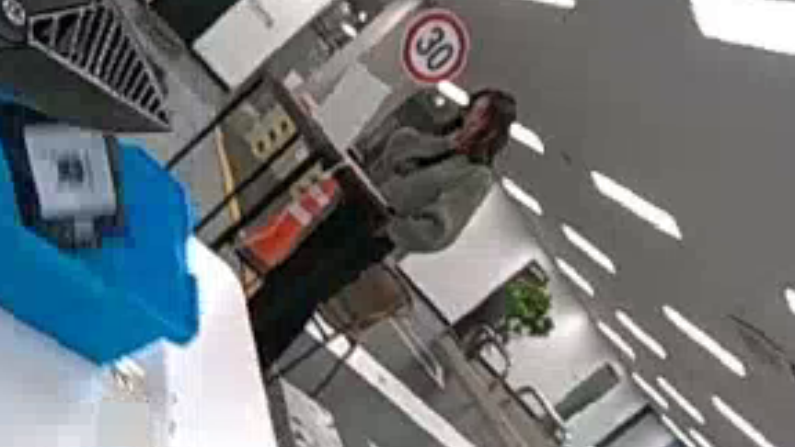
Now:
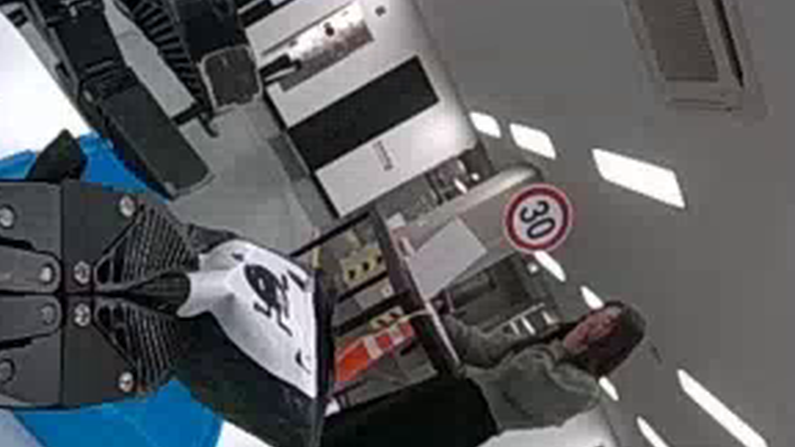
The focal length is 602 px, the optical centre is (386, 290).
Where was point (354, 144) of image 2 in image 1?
[226, 5]
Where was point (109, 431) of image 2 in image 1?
[102, 305]
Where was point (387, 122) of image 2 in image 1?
out of view
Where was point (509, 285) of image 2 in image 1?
[419, 125]
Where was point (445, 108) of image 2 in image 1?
out of view
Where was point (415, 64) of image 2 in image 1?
out of view
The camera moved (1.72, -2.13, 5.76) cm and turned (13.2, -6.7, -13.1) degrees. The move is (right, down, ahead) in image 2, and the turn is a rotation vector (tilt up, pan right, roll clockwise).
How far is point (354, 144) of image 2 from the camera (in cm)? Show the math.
Same point in image 1: (226, 5)
Lens distortion: small
Without the rotation = (226, 5) rotated by (-13.2, 6.7, 13.1) degrees = (355, 145)
Shift in x = 355 - 354 = 1 px, too small to triangulate
Estimated depth ~ 726.5 cm
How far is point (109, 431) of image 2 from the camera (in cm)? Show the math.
Same point in image 1: (102, 305)
Lens distortion: small
Without the rotation = (102, 305) rotated by (-13.2, 6.7, 13.1) degrees = (167, 386)
Shift in x = 167 - 109 = 58 px
Pixels from centre = 167 - 386 = -219 px
Depth = (focal length * move right - pixels from centre * move ahead) / shift = (602 * 1.72 - (-219) * 5.76) / 58 = (1035.44 - (-1261.44)) / 58 = 2296.88 / 58 = 39.6 cm
